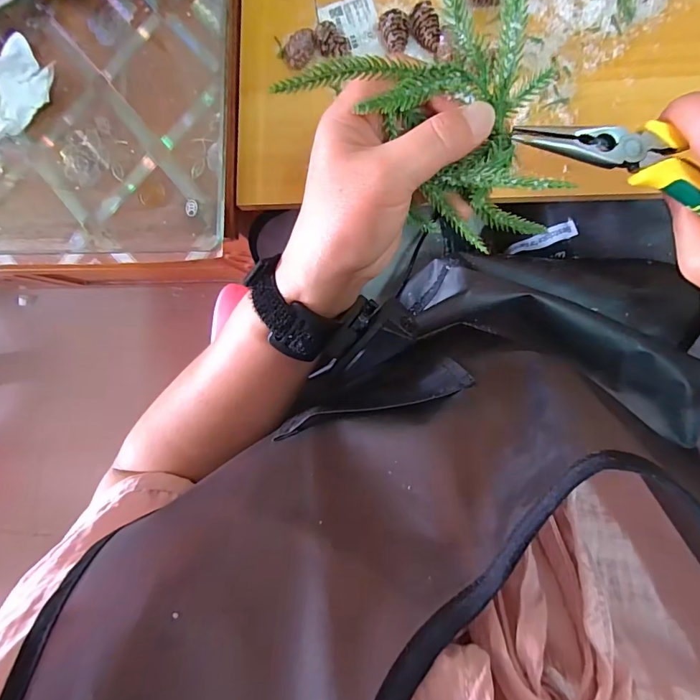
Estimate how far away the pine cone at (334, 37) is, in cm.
37.0
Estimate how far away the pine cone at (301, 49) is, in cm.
37.2
